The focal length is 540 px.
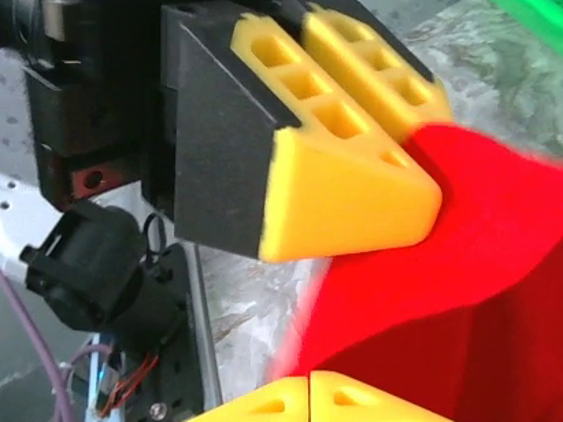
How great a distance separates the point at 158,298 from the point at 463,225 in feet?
1.29

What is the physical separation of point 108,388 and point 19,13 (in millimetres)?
376

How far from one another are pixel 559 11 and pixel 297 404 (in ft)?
1.30

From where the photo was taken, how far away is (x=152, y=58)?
0.14 m

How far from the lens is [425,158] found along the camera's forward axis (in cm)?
12.5

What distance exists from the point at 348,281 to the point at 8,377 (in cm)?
57.0

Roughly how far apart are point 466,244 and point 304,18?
0.07 m

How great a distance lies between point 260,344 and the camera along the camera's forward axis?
0.44 m

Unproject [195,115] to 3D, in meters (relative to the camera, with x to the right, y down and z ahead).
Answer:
(-0.020, -0.022, 0.122)

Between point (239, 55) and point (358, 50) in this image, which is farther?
point (358, 50)

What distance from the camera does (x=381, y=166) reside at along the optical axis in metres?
0.11

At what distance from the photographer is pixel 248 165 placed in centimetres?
11.5

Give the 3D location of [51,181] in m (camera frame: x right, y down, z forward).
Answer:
(-0.062, -0.008, 0.146)

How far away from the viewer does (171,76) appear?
0.431 ft

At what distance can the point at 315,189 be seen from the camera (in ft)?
0.36

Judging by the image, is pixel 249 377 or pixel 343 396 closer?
pixel 343 396

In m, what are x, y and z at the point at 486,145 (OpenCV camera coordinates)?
(0.045, -0.014, 0.116)

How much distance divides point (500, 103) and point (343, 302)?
0.43 m

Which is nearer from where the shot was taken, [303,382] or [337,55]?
[303,382]

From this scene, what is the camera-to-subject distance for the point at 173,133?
0.14 metres

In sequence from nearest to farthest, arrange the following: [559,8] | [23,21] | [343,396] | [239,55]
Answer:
[343,396] < [239,55] < [23,21] < [559,8]

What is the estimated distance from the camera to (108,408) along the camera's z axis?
0.46 metres

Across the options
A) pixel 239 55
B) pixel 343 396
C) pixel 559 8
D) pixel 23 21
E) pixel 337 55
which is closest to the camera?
pixel 343 396
